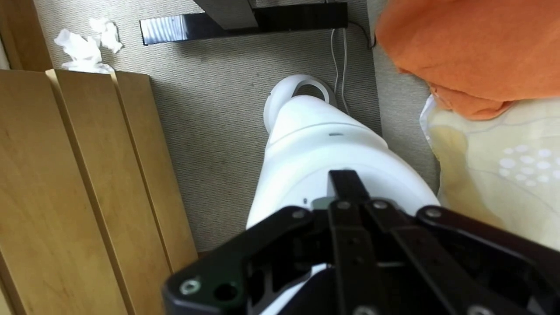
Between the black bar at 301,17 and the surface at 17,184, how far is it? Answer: 80.6 cm
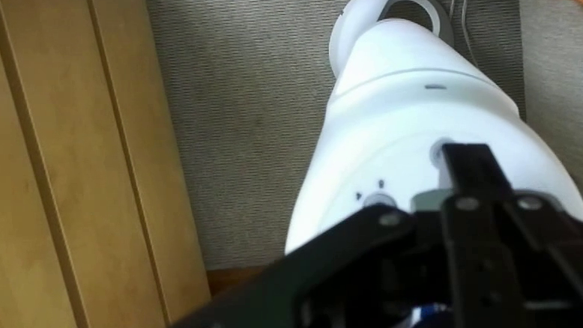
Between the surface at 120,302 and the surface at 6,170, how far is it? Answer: 31.6 cm
